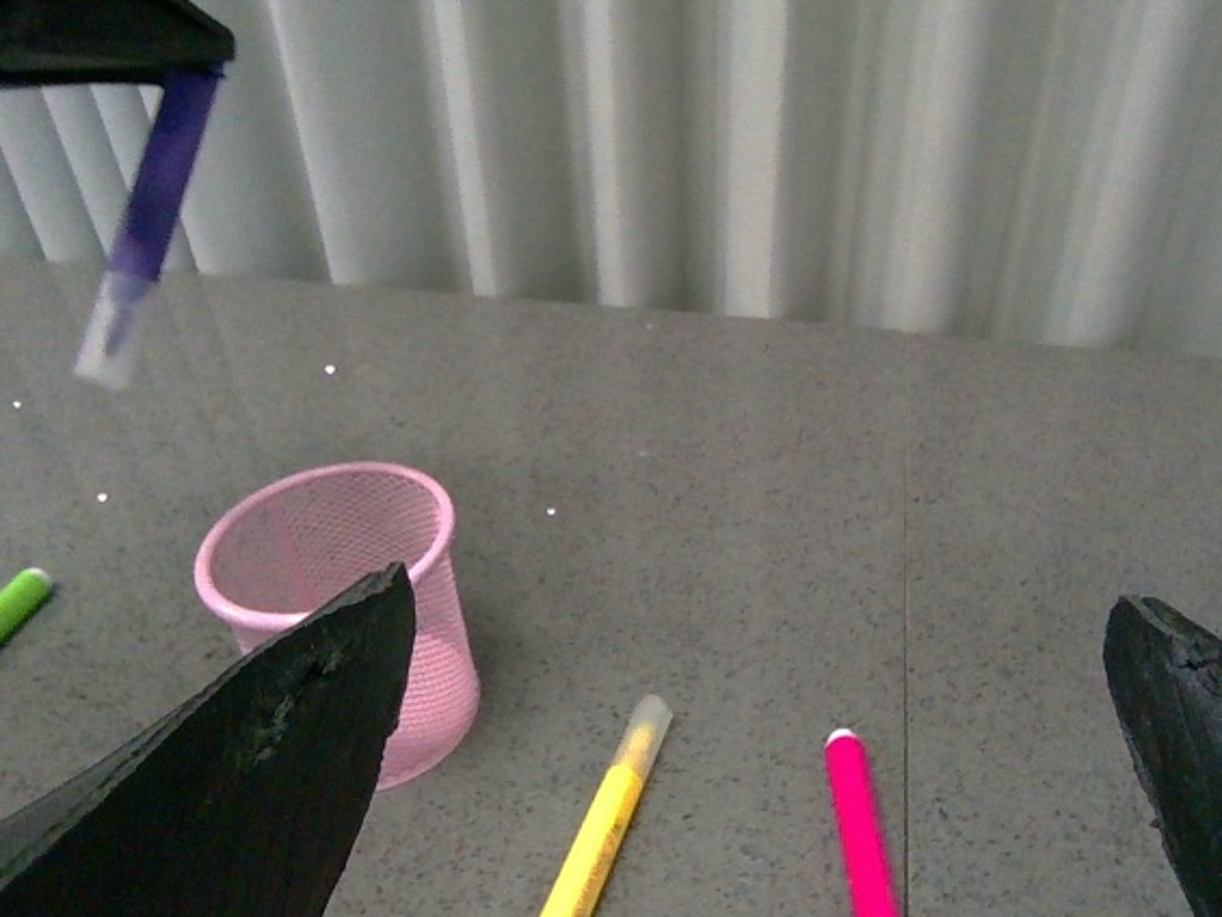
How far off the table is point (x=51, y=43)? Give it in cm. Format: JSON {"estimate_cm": 26.1}
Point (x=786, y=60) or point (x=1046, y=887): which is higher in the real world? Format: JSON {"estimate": "point (x=786, y=60)"}
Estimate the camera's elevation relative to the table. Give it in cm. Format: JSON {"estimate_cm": 29.4}
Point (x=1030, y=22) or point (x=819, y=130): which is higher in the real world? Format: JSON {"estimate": "point (x=1030, y=22)"}
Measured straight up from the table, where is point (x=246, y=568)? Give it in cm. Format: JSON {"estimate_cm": 7.8}
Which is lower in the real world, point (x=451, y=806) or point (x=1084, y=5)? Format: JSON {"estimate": "point (x=451, y=806)"}
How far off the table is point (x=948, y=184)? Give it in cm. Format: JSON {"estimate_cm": 11.2}
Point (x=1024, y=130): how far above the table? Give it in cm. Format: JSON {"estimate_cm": 14.8}
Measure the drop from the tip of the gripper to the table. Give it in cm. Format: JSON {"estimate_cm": 22.2}
